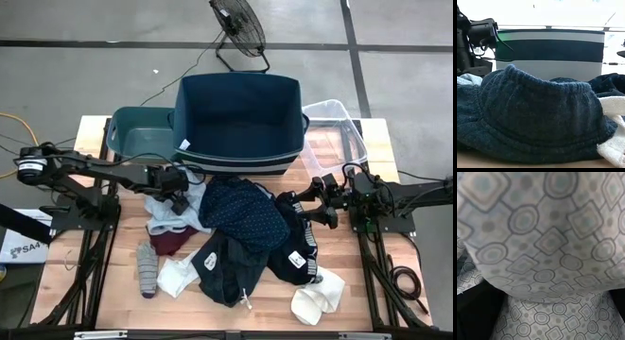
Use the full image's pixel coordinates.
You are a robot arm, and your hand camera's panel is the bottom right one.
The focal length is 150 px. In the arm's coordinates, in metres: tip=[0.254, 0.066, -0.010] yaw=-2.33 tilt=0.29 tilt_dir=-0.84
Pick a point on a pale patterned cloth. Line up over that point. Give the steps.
Pale patterned cloth: pixel (547, 232)
Spot straight below the gripper: (557, 284)
Error right in the picture ≈ -0.010 m
Error up in the picture ≈ 0.031 m
Picture right, in the arm's axes = (cos(yaw), sin(yaw)) = (cos(-2.33), sin(-2.33)) = (-0.688, -0.725)
Picture up, in the arm's axes = (-sin(yaw), cos(yaw)) = (0.725, -0.688)
Move = error right × picture right + error up × picture up = -0.010 × (-0.688, -0.725) + 0.031 × (0.725, -0.688) = (0.029, -0.014) m
Target = tip + move = (0.254, 0.066) + (0.029, -0.014) = (0.283, 0.052) m
Distance to move = √(0.029² + (-0.014)²) = 0.032 m
Lined up already (within 0.02 m)? 0.032 ≥ 0.02, so no
